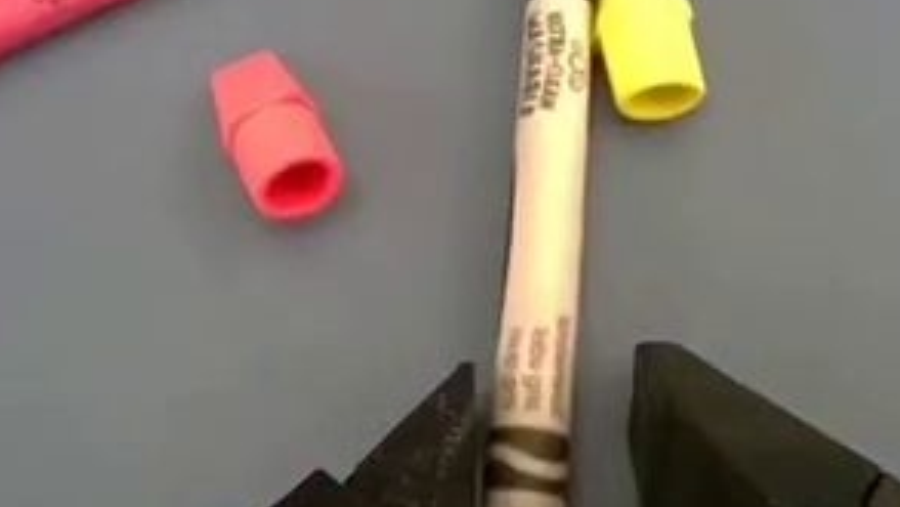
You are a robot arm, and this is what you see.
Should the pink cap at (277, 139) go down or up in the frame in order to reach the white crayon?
down
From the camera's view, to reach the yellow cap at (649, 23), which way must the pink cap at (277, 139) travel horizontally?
right
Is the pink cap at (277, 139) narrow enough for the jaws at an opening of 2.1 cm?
yes
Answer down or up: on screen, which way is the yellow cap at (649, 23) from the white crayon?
up
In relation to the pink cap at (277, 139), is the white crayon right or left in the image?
right
